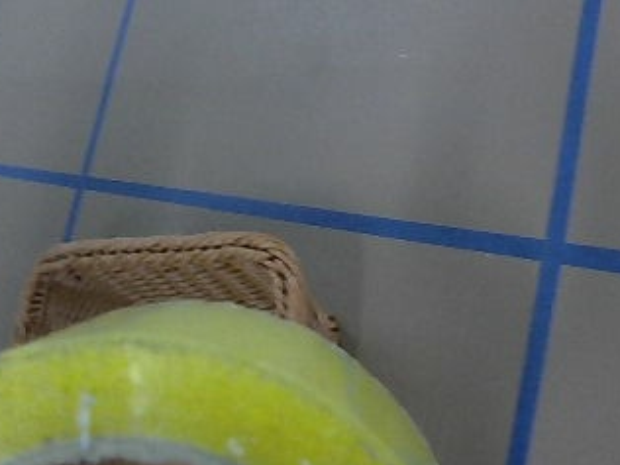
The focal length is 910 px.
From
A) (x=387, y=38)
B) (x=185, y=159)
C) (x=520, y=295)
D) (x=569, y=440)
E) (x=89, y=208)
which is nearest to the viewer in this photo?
(x=569, y=440)

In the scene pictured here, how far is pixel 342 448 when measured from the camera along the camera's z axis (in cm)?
13.1

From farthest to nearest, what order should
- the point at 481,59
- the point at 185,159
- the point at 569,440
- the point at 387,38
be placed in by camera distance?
the point at 185,159, the point at 387,38, the point at 481,59, the point at 569,440

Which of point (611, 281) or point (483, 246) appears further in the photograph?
point (483, 246)

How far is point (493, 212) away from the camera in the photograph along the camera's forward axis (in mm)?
442

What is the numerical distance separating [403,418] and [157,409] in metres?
0.046

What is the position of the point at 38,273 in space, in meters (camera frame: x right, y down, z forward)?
(-0.171, 0.025, 0.581)

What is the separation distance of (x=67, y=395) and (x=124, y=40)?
2.019 ft

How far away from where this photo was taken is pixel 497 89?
17.94 inches

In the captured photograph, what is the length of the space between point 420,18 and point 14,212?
424 millimetres

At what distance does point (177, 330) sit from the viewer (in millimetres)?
146

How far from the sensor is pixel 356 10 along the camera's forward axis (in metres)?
0.540

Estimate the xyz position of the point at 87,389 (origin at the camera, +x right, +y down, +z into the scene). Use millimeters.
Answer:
(-32, 23, 136)

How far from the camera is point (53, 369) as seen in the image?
13.8cm

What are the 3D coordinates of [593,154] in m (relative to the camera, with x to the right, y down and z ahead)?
(0.130, -0.036, 0.410)

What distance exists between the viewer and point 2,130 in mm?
821

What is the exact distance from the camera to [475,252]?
0.444m

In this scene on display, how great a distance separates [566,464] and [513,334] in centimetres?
6.1

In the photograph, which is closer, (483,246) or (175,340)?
(175,340)

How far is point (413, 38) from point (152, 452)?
40.3cm

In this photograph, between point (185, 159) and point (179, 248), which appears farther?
point (185, 159)

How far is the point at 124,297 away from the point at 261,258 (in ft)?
0.510

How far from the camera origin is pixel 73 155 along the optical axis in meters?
0.727
